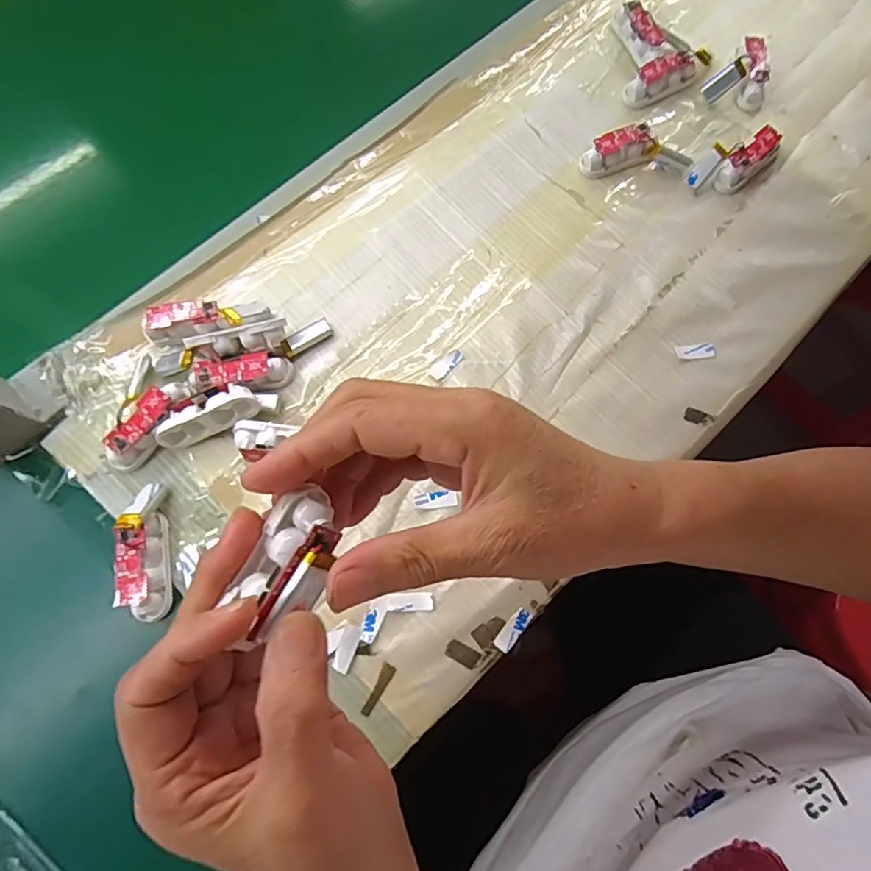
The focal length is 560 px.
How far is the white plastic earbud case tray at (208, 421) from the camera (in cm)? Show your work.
Edges: (156, 442), (256, 395)
Actual size ≈ 6.8 cm
Size in pixels = sqrt((256 - 156)^2 + (442 - 395)^2) = 110 px
Depth = focal length * actual size / size in pixels = 560 * 6.8 / 110 = 34.6 cm
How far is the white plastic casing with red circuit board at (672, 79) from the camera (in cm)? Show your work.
Edges: (623, 98), (710, 54)
Actual size ≈ 7.6 cm
Size in pixels = sqrt((710 - 623)^2 + (98 - 54)^2) = 97 px
Depth = focal length * actual size / size in pixels = 560 * 7.6 / 97 = 43.9 cm
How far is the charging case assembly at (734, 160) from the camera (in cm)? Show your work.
Edges: (695, 194), (775, 128)
Actual size ≈ 7.7 cm
Size in pixels = sqrt((775 - 695)^2 + (194 - 128)^2) = 104 px
Depth = focal length * actual size / size in pixels = 560 * 7.7 / 104 = 41.5 cm
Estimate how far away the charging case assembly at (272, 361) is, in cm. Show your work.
Edges: (189, 383), (334, 333)
Actual size ≈ 9.9 cm
Size in pixels = sqrt((334 - 189)^2 + (383 - 333)^2) = 153 px
Depth = focal length * actual size / size in pixels = 560 * 9.9 / 153 = 36.2 cm
